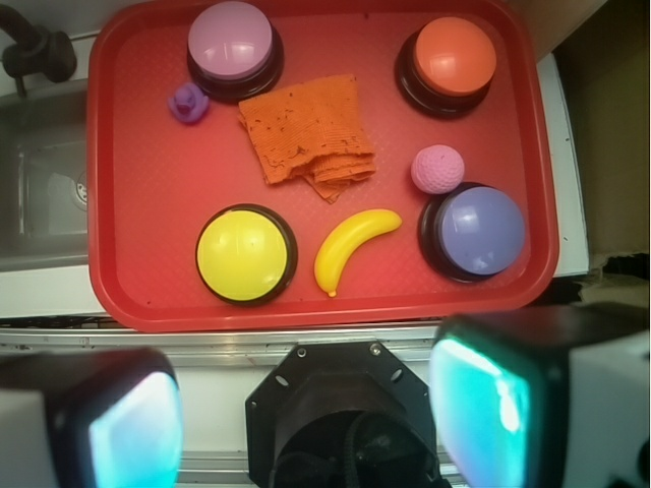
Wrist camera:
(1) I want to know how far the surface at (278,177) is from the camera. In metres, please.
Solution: 0.285 m
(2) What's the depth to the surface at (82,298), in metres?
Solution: 0.287 m
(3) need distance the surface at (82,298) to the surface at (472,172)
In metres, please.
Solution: 0.368 m
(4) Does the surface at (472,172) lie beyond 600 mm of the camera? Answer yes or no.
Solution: No
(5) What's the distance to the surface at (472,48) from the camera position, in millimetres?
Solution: 274 mm
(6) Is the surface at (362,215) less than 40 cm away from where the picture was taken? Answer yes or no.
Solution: Yes
